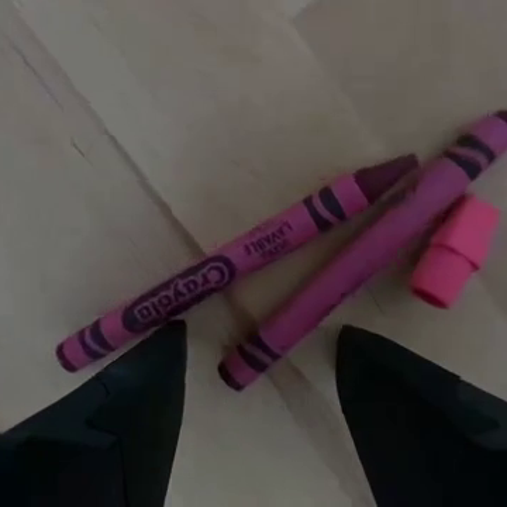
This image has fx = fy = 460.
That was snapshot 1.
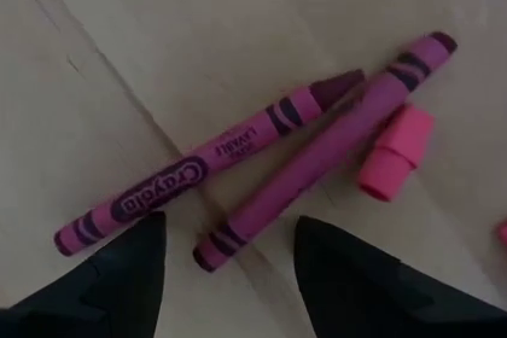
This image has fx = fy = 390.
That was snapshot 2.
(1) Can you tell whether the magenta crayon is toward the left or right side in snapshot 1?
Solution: Right.
